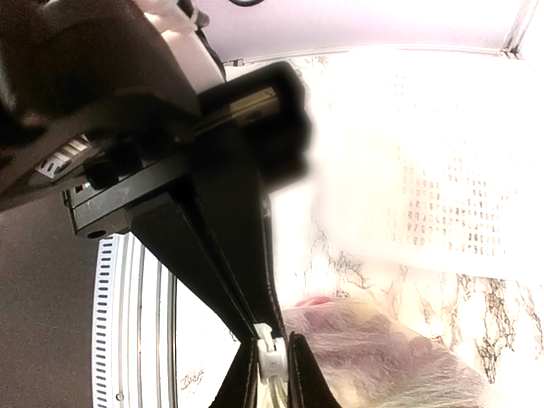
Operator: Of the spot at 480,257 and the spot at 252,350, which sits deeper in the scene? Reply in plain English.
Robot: Farther: the spot at 480,257
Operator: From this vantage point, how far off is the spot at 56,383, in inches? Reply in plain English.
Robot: I'd say 12.3 inches.
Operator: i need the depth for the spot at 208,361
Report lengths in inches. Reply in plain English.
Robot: 12.1 inches, roughly.
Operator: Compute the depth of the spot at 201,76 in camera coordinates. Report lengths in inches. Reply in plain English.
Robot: About 3.8 inches from the camera.
